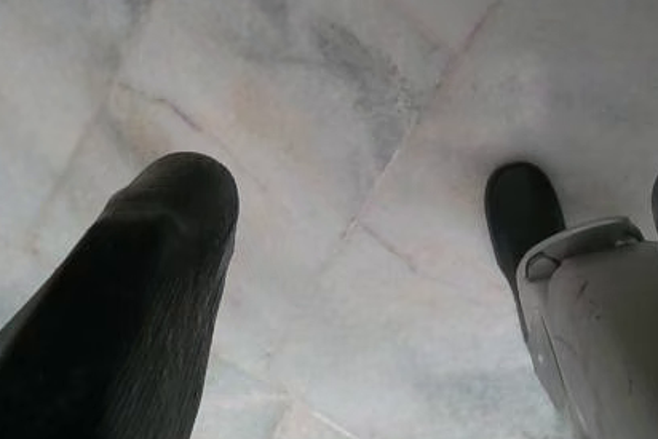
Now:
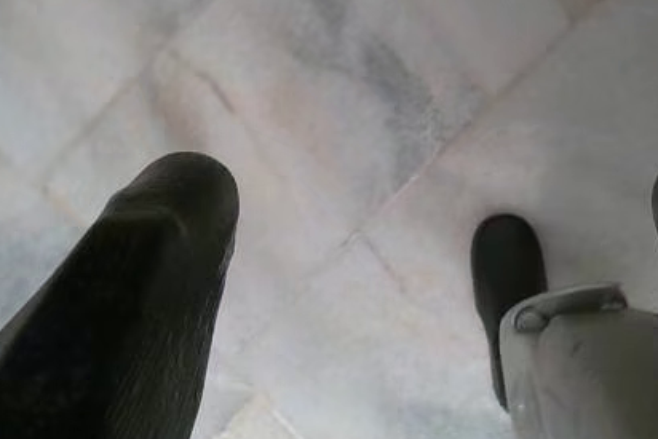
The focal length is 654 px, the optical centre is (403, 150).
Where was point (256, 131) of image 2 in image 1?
[227, 144]
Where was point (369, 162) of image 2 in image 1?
[348, 147]
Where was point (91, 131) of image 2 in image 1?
[64, 183]
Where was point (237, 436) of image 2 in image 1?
out of view
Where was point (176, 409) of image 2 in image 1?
on the gripper
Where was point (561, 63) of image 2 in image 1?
[519, 0]
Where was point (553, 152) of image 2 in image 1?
[532, 94]
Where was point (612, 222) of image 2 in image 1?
[608, 151]
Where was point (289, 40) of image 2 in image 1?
[237, 43]
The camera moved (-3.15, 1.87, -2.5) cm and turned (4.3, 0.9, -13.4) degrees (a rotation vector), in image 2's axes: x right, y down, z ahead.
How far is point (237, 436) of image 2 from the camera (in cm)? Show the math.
Match in image 1: out of view, so can't triangulate
Estimated depth ≈ 62.9 cm
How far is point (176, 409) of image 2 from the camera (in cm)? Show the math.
Match in image 1: it moves with the camera, so can't triangulate
Estimated depth ≈ 7.4 cm
